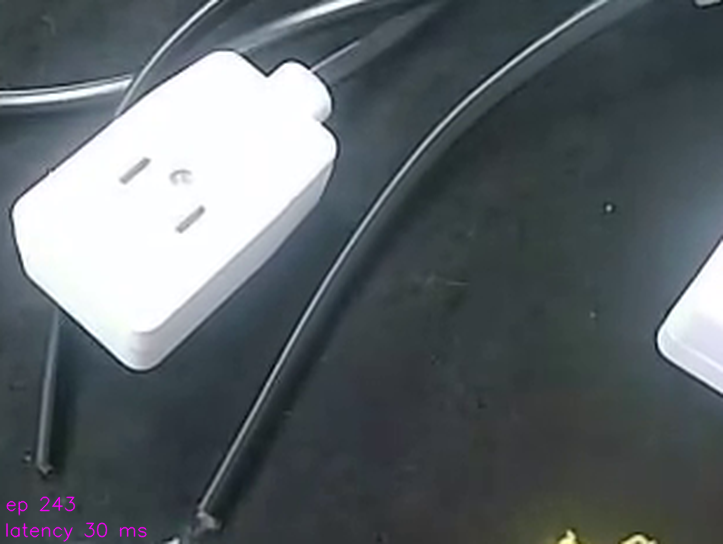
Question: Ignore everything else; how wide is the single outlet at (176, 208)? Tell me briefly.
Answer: Somewhere near 3.2 centimetres.

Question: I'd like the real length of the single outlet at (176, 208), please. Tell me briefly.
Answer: Approximately 5.7 centimetres.

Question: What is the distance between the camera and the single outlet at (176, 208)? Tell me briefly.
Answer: Looks like 16.4 centimetres.

